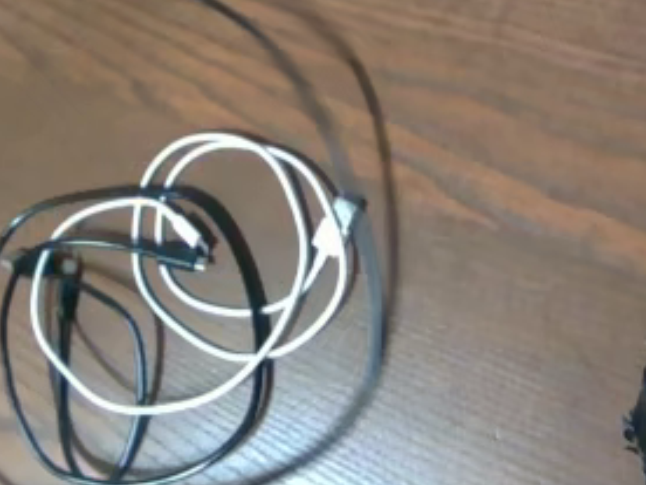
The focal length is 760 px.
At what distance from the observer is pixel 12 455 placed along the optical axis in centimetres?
40.8

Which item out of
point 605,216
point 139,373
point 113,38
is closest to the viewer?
point 605,216

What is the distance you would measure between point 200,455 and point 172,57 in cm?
20.9

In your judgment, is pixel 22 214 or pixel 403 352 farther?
pixel 22 214

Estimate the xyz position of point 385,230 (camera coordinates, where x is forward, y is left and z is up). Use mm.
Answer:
(360, -28, 6)

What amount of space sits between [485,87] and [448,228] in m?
0.07

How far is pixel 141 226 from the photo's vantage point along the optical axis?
401mm

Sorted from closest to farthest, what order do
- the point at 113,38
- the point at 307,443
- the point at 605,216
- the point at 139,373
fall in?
the point at 605,216
the point at 307,443
the point at 139,373
the point at 113,38

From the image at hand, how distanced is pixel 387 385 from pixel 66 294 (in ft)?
0.59

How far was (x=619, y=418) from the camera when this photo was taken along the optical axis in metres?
0.32

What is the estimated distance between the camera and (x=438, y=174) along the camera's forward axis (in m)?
0.36

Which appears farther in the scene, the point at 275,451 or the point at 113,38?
the point at 113,38

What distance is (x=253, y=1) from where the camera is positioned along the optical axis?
1.300ft

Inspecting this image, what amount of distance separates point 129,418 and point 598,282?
231 mm

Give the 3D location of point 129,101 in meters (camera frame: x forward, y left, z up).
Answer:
(0.413, 0.108, 0.079)

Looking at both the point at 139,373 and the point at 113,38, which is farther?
the point at 113,38

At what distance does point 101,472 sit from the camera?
39.0 centimetres

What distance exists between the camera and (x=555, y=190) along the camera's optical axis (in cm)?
34.0

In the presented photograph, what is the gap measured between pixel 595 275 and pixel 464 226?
57 millimetres

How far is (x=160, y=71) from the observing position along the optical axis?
0.41 m

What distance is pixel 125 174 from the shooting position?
0.41 metres

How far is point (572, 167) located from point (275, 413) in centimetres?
17.4

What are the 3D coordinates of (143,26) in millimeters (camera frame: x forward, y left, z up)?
(415, 102, 122)
